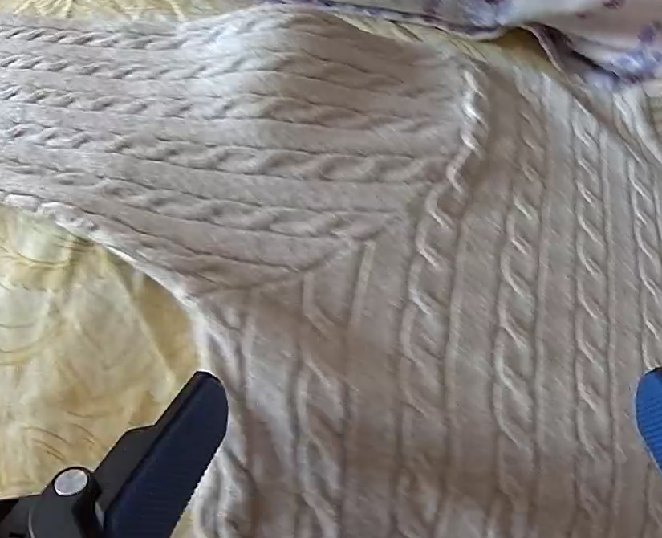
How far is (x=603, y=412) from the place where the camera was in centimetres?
13.7

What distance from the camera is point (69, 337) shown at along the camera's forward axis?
143 mm

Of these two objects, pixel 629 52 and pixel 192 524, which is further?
pixel 629 52

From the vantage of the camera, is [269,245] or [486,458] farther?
[269,245]

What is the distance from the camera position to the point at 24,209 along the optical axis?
6.22 inches

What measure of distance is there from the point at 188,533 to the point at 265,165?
4.82 inches

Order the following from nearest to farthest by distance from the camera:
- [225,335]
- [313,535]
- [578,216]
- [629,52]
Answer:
[313,535]
[225,335]
[578,216]
[629,52]

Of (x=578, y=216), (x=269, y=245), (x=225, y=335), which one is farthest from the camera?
(x=578, y=216)

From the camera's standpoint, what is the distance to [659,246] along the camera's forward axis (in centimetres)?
17.4

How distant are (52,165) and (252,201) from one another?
87 millimetres

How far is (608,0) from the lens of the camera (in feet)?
0.56

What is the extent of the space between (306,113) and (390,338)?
9.0 cm

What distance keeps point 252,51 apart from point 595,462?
7.76 inches

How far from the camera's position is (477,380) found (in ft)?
0.47

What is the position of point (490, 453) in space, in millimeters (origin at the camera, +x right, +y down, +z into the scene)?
(44, 54, 130)

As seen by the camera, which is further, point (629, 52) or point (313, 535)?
point (629, 52)

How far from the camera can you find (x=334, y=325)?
14.5cm

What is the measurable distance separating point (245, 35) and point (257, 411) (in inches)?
5.91

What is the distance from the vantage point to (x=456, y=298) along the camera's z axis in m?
0.15

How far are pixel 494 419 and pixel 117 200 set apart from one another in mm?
142

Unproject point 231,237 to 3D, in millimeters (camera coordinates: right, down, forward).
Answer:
(-32, -10, 157)

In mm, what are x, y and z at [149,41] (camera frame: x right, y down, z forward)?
(-93, -107, 212)

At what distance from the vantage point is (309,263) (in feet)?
0.51
